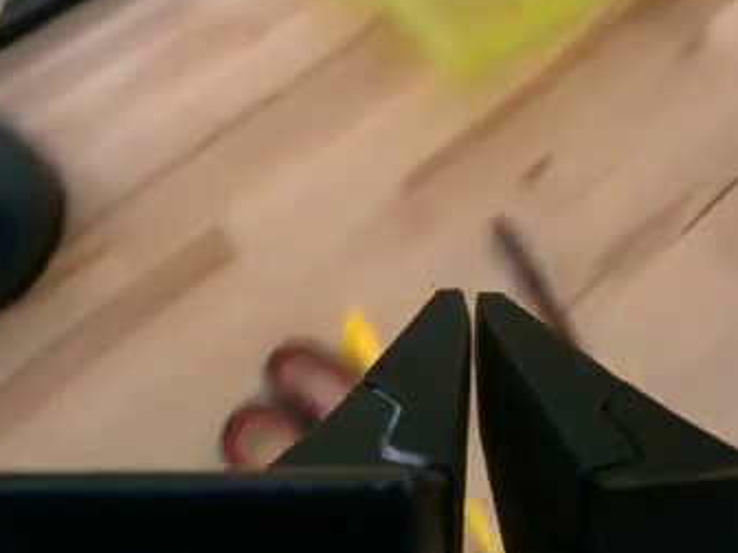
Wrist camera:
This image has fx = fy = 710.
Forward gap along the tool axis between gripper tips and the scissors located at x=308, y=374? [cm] approx. 21.4 cm
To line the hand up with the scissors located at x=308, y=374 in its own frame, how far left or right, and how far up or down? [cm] left: 6.1 cm / down: 15.3 cm
